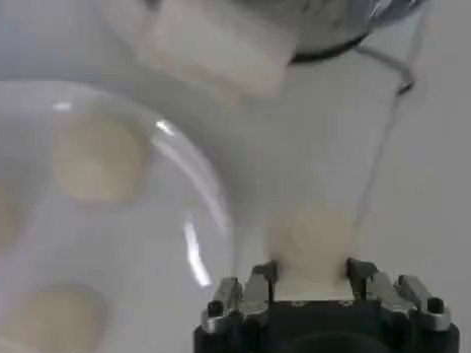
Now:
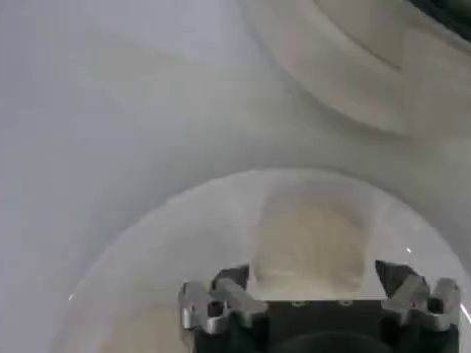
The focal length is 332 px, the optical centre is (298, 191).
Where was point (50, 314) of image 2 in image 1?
out of view
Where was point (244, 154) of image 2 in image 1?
[69, 60]
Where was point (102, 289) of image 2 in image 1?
out of view
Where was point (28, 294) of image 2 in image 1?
out of view
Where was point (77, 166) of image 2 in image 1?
out of view
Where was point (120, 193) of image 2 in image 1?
out of view
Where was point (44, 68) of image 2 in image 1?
out of view
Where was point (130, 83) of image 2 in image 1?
out of view
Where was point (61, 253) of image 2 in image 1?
out of view
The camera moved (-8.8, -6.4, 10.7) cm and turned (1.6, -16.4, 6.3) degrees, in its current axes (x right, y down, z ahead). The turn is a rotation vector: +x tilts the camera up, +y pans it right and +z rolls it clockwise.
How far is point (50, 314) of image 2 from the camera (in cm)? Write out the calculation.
Same point in image 1: out of view, so can't triangulate
Depth by eye ≈ 21.1 cm
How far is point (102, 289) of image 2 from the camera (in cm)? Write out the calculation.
Same point in image 1: out of view, so can't triangulate
Depth by eye ≈ 21.1 cm
